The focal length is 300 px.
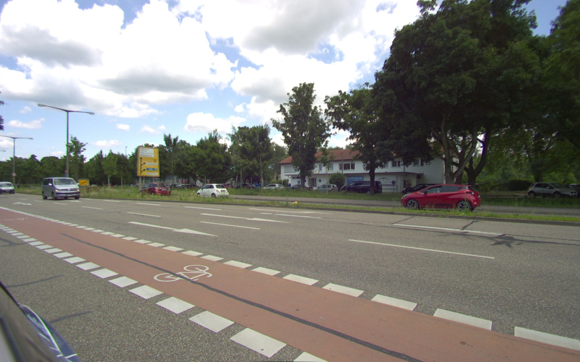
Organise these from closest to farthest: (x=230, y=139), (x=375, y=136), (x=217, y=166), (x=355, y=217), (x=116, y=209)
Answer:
(x=355, y=217) < (x=116, y=209) < (x=375, y=136) < (x=217, y=166) < (x=230, y=139)

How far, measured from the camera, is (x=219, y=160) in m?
41.7

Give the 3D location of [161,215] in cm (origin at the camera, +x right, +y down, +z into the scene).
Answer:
(-563, 156, 1368)

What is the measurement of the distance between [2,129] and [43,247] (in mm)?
34298

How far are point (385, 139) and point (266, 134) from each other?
12.9m

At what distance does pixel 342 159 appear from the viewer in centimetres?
6075

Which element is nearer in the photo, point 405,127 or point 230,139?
point 405,127

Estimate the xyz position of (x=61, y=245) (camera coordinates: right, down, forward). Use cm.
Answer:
(-539, 152, 725)

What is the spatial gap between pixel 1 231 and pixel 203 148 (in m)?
32.9

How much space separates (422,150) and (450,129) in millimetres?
4054

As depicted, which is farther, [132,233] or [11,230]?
[11,230]

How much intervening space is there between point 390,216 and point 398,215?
1.44 ft

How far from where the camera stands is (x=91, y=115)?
38312mm

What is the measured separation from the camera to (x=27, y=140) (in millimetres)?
59147

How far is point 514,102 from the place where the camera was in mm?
18921

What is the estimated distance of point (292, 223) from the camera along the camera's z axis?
10.3m

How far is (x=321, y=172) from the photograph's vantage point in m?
64.7

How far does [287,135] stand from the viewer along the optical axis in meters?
39.8

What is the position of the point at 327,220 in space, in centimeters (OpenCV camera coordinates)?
(151, 144, 1096)

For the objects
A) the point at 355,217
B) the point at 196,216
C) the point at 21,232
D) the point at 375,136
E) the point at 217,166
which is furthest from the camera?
the point at 217,166

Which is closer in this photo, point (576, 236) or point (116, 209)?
point (576, 236)

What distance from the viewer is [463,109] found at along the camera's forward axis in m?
20.9

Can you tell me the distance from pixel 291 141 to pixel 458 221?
31356mm
